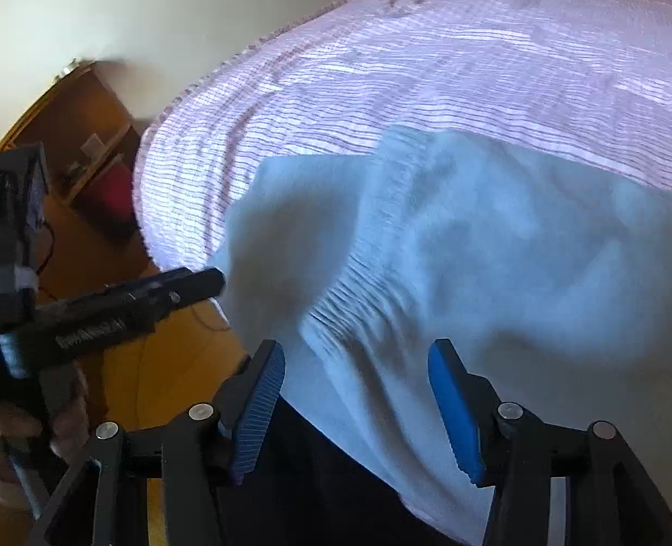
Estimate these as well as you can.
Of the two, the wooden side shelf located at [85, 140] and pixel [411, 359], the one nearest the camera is pixel [411, 359].
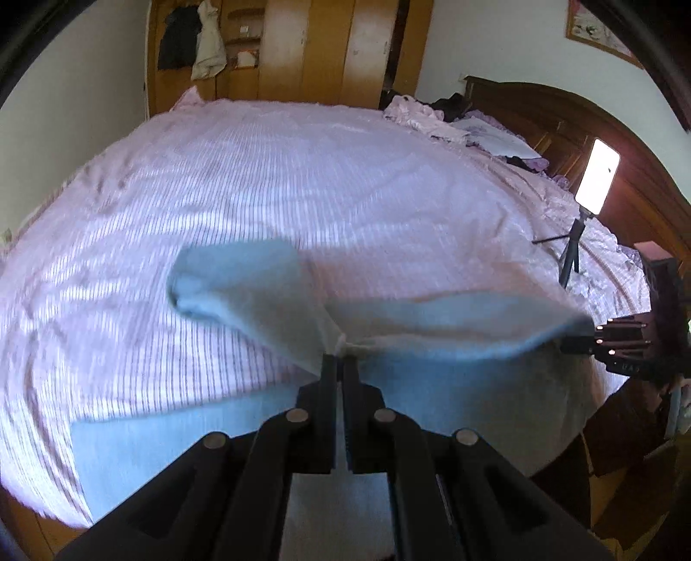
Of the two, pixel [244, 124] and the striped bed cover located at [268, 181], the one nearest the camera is the striped bed cover located at [268, 181].
